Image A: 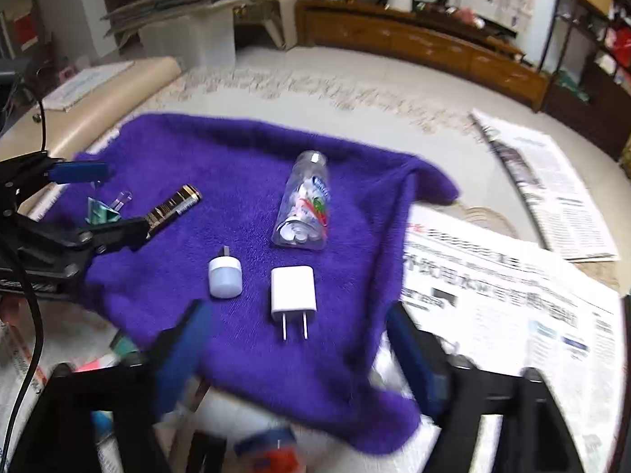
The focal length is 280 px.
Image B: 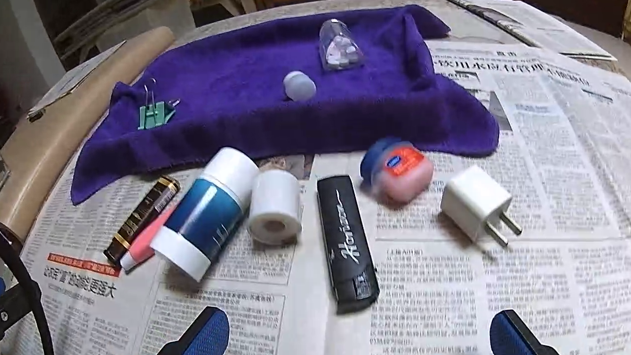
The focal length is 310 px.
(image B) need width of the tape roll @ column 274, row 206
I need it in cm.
~2.7 cm.

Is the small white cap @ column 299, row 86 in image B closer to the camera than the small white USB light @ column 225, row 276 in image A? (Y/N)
N.

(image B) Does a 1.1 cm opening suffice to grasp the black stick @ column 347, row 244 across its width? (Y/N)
N.

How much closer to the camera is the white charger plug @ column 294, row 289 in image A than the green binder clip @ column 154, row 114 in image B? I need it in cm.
8.3 cm.

